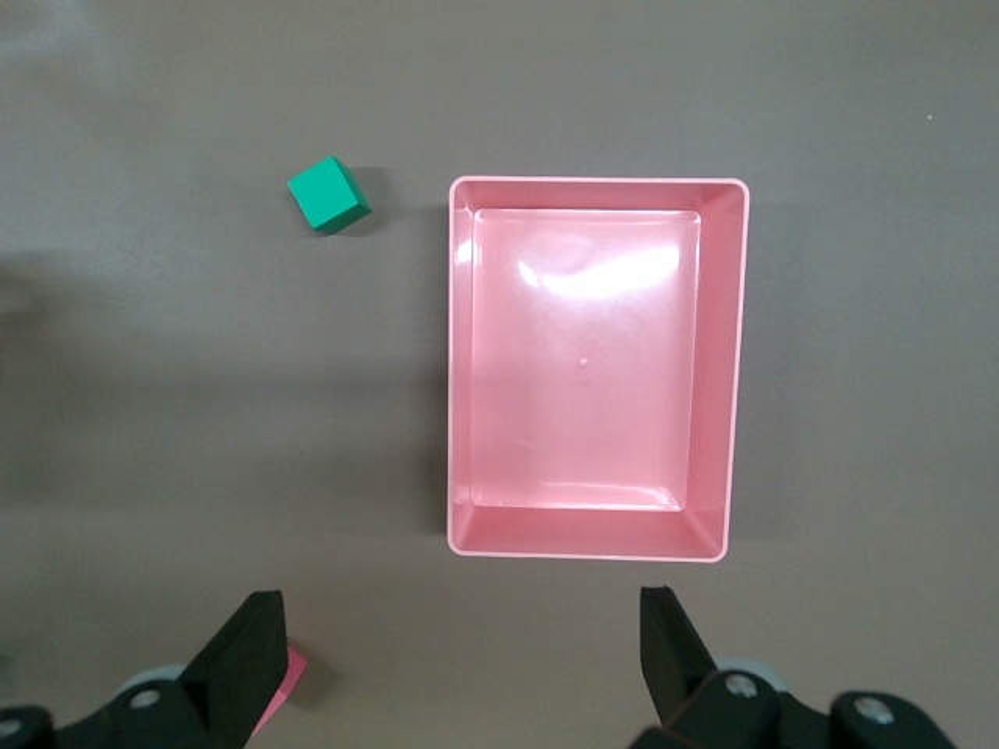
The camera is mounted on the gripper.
Pushed sideways the long way to the frame's border, which border does the green cube seen at <328, 194> hit, left or right? Answer: right
Would turning the camera left swing it toward or away from the green cube seen at <328, 194>? Answer: toward
